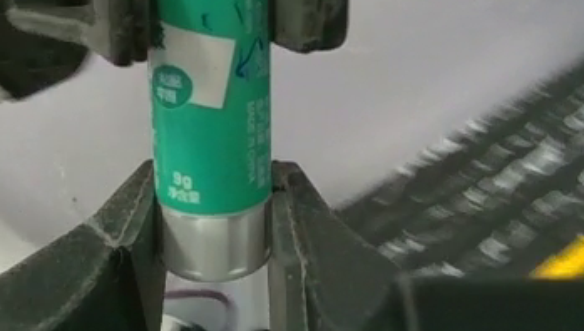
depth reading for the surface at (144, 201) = 11.6 cm
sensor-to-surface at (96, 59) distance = 71.8 cm
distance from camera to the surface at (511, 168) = 66.2 cm
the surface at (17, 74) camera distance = 29.3 cm
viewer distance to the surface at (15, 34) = 27.9 cm
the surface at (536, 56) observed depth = 74.1 cm
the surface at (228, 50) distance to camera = 10.2 cm
